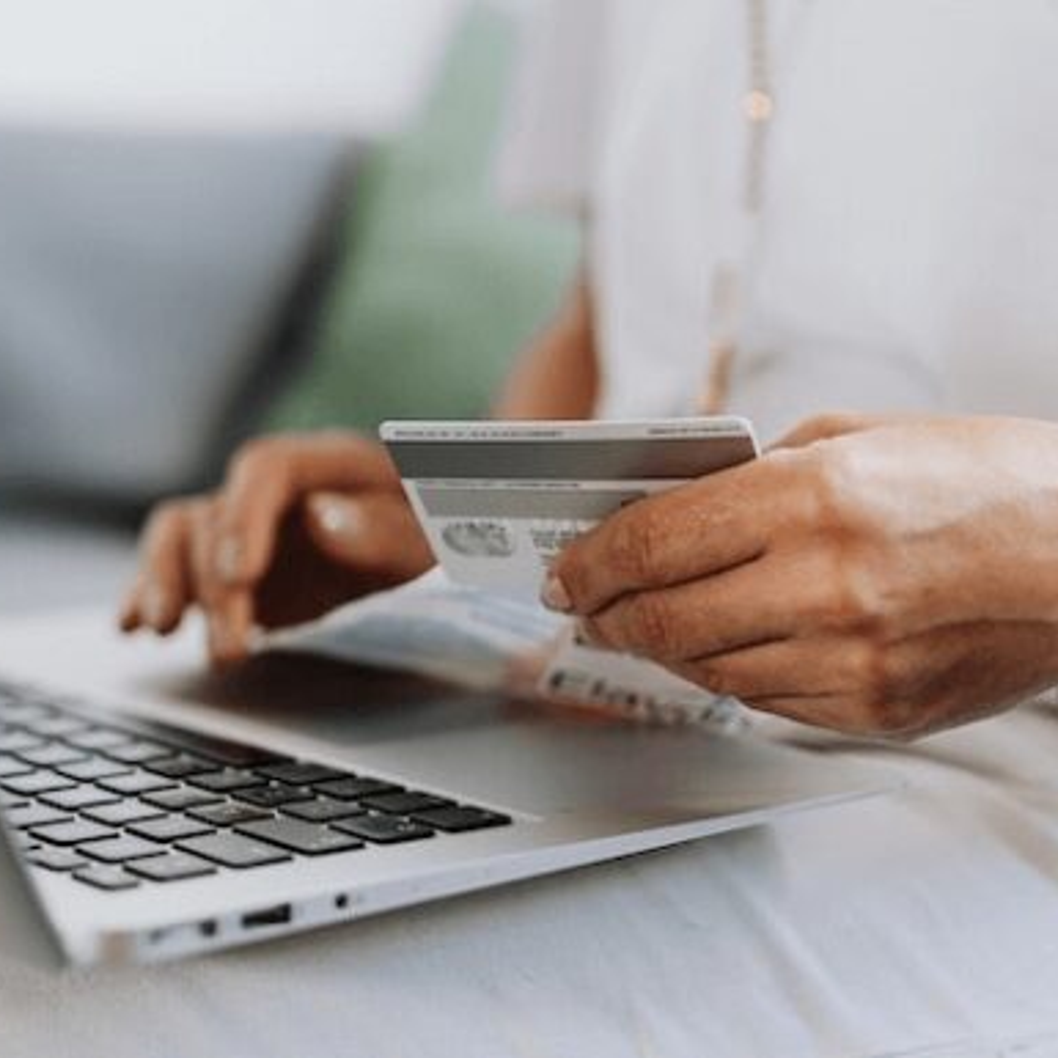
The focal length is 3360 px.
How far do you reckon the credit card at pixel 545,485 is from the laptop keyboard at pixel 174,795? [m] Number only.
0.115

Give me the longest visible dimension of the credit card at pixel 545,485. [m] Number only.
0.080

